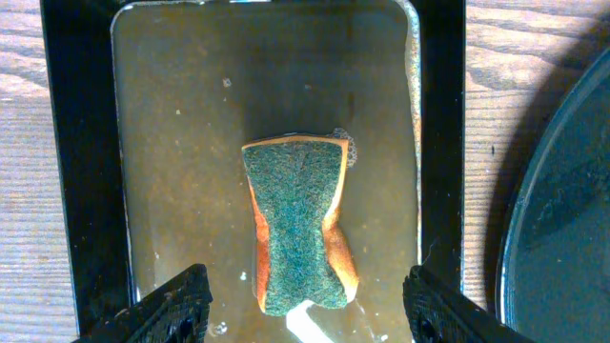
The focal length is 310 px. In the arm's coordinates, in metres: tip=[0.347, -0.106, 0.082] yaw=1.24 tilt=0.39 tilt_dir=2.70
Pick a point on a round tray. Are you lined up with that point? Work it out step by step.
Round tray: at (562, 210)
Going straight down, the gripper lands at: (300, 233)
Offset right in the picture ~ 0.157 m
Offset up in the picture ~ 0.007 m
Picture right, in the arm's axes = (cos(yaw), sin(yaw)) = (cos(1.24), sin(1.24)) = (0.325, 0.946)
Picture up, in the arm's axes = (-sin(yaw), cos(yaw)) = (-0.946, 0.325)
Move = offset right * picture right + offset up * picture up = 0.157 * (0.325, 0.946) + 0.007 * (-0.946, 0.325) = (0.044, 0.151) m
Target = tip + move = (0.347, -0.106) + (0.044, 0.151) = (0.391, 0.045) m
Distance to move = sqrt(0.044**2 + 0.151**2) = 0.157 m
Lined up (within 0.02 m)? 0.157 >= 0.02, so no
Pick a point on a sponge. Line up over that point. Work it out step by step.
Sponge: at (297, 224)
Going straight down, the gripper lands at: (300, 233)
Offset right in the picture ~ -0.001 m
Offset up in the picture ~ 0.005 m
Picture right, in the arm's axes = (cos(yaw), sin(yaw)) = (cos(1.24), sin(1.24)) = (0.325, 0.946)
Picture up, in the arm's axes = (-sin(yaw), cos(yaw)) = (-0.946, 0.325)
Move = offset right * picture right + offset up * picture up = -0.001 * (0.325, 0.946) + 0.005 * (-0.946, 0.325) = (-0.005, 0.001) m
Target = tip + move = (0.347, -0.106) + (-0.005, 0.001) = (0.342, -0.105) m
Distance to move = sqrt((-0.005)**2 + 0.001**2) = 0.005 m
Already lined up (within 0.02 m)? 0.005 < 0.02, so yes
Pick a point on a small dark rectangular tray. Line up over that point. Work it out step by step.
Small dark rectangular tray: at (76, 191)
Going straight down, the gripper lands at: (300, 233)
Offset right in the picture ~ -0.105 m
Offset up in the picture ~ 0.021 m
Picture right, in the arm's axes = (cos(yaw), sin(yaw)) = (cos(1.24), sin(1.24)) = (0.325, 0.946)
Picture up, in the arm's axes = (-sin(yaw), cos(yaw)) = (-0.946, 0.325)
Move = offset right * picture right + offset up * picture up = -0.105 * (0.325, 0.946) + 0.021 * (-0.946, 0.325) = (-0.054, -0.093) m
Target = tip + move = (0.347, -0.106) + (-0.054, -0.093) = (0.293, -0.199) m
Distance to move = sqrt((-0.054)**2 + (-0.093)**2) = 0.108 m
Already lined up (within 0.02 m)? 0.108 >= 0.02, so no
